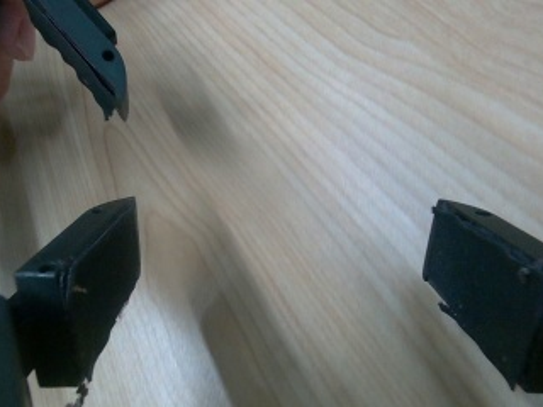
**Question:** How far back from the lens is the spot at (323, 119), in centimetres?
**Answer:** 14.9

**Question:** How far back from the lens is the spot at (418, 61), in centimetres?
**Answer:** 15.6

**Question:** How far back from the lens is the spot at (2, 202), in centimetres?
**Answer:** 15.9

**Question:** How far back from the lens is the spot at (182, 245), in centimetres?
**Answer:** 13.3

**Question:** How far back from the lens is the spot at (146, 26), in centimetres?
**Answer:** 20.7

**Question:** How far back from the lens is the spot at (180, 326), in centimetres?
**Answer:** 11.8

